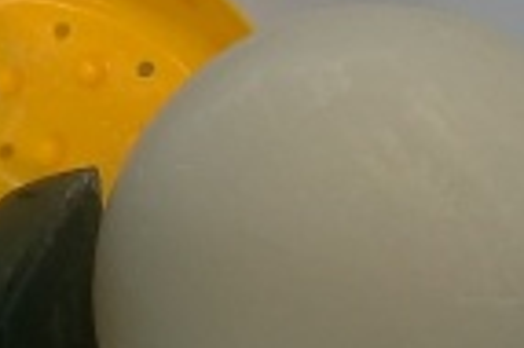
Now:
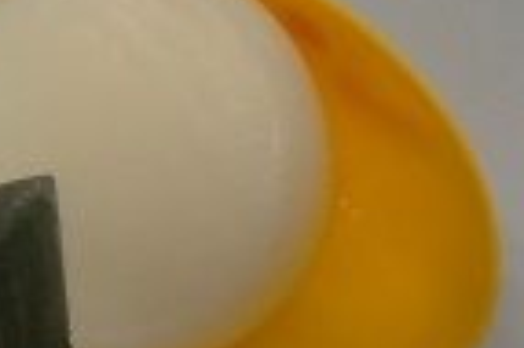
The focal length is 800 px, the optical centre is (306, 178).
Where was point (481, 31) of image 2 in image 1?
[346, 1]
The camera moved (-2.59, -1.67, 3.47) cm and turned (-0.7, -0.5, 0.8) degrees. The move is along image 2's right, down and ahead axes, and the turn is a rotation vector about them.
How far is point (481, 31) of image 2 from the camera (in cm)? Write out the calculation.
Same point in image 1: (346, 1)
Lens distortion: small
With the camera's turn undone = (346, 1) rotated by (0.7, 0.5, -0.8) degrees = (351, -10)
Shift in x = 351 - 481 = -130 px
Pixels from centre = 351 - 306 = 45 px
Depth = (focal length * move right - pixels from centre * move ahead) / shift = (800 * (-2.59) - 45 * 3.47) / (-130) = (-2072 - 156.15) / (-130) = -2228.15 / (-130) = 17.1 cm
